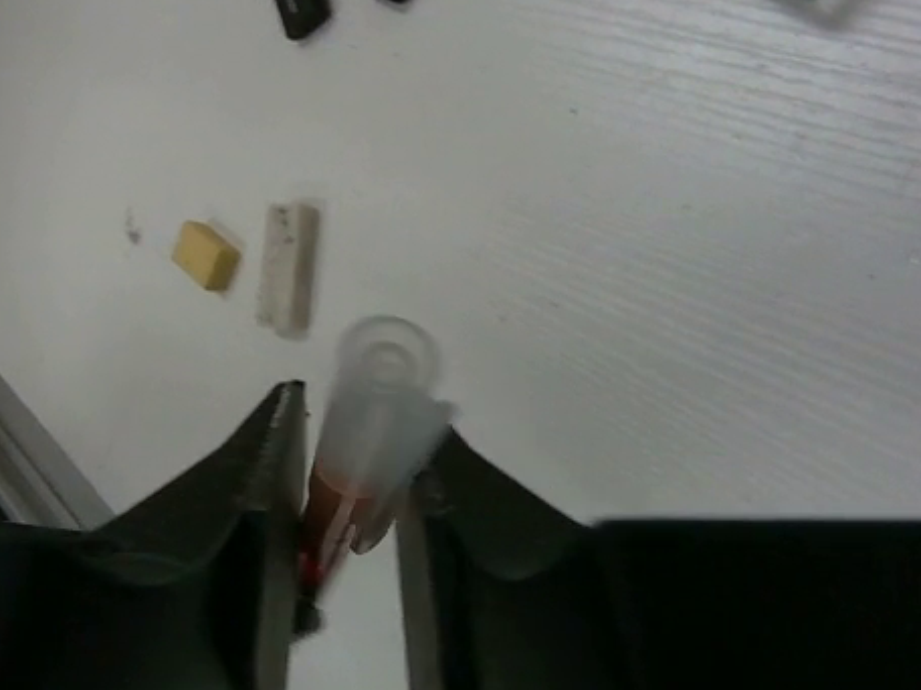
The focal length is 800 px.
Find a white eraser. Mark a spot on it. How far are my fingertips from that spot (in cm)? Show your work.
Where the fingertips would meet: at (348, 402), depth: about 14.9 cm
White eraser: at (285, 289), depth: about 34.0 cm
Ahead = object depth - fingertip depth = 34.0 - 14.9 = 19.1 cm
Right of the fingertips: about -2.7 cm
Down from the fingertips: about -2.2 cm
Straight-line distance = sqrt(ahead^2 + right^2 + down^2) = sqrt(19.1^2 + (-2.7)^2 + (-2.2)^2) = 19.4 cm
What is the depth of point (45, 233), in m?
0.50
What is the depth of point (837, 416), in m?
0.21
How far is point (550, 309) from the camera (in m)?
0.27
